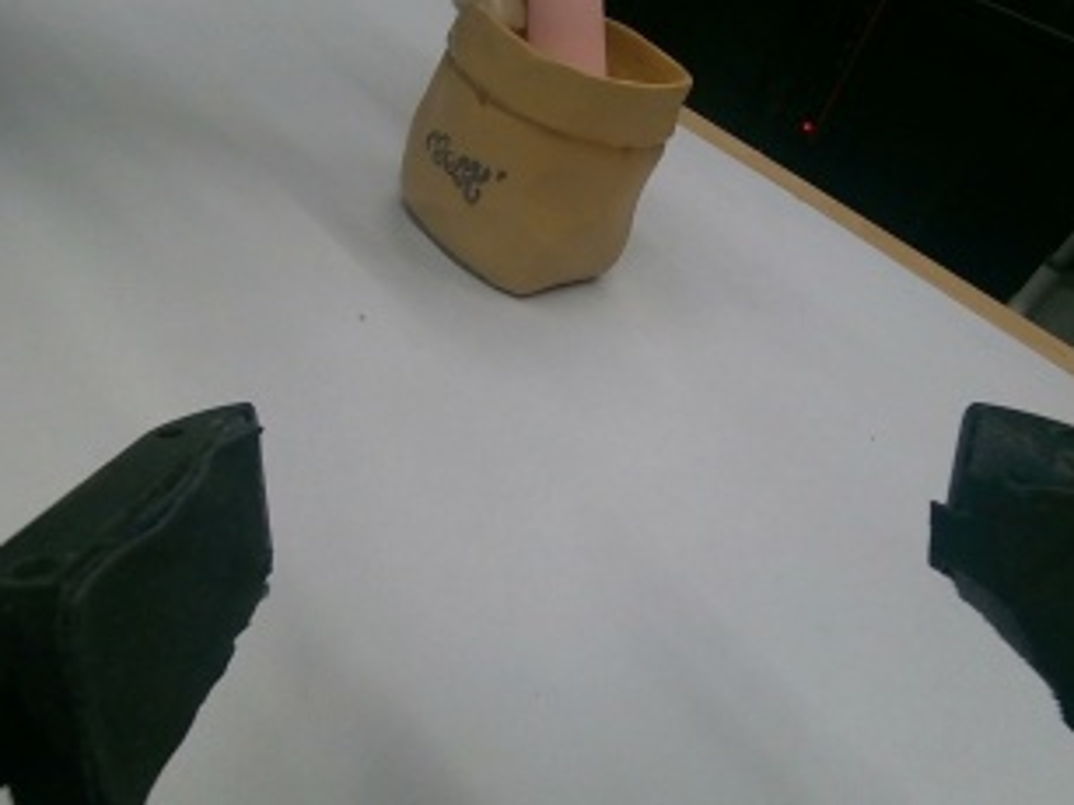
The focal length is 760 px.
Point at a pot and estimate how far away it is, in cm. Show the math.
Position in the image: (537, 159)
Edges: (426, 92), (645, 185)
Apparent span = √((645 - 426)² + (185 - 92)²) = 238 px
Physical span ≈ 7.8 cm
Depth = focal length · physical span / apparent span = 760 · 7.8 / 238 = 24.9 cm
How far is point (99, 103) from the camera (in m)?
0.27
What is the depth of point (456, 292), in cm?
24.8
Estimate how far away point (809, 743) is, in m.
0.16
